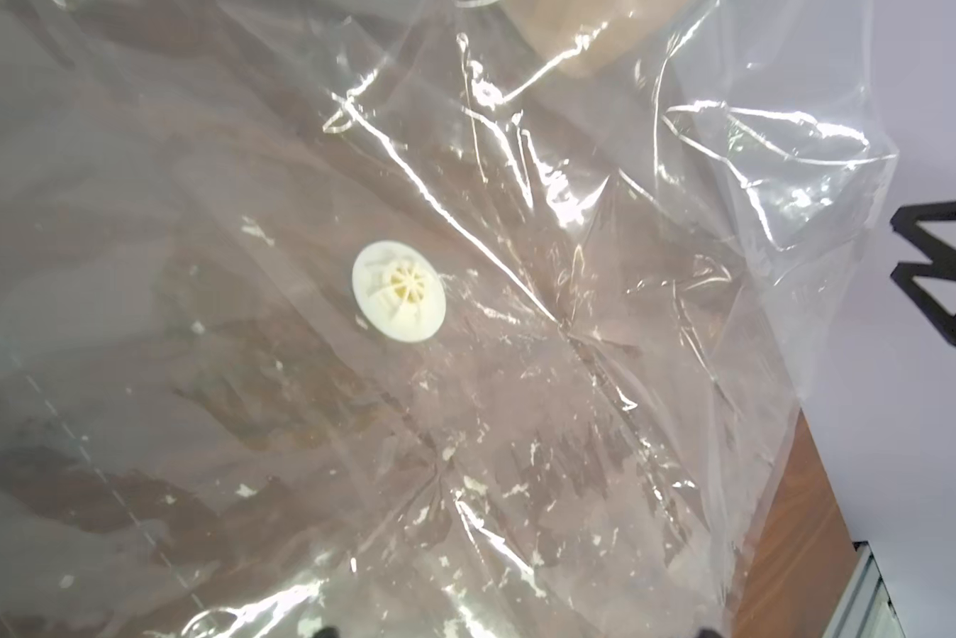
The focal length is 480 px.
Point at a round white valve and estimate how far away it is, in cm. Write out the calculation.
Position in the image: (395, 282)
Endpoints: (360, 252), (436, 329)
Apparent size = √((436 - 360)² + (329 - 252)²) = 108 px
Physical size ≈ 5.4 cm
Depth = focal length × physical size / apparent size = 480 × 5.4 / 108 = 24.0 cm
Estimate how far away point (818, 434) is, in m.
0.60
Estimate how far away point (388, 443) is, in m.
0.23
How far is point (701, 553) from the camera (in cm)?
36.4
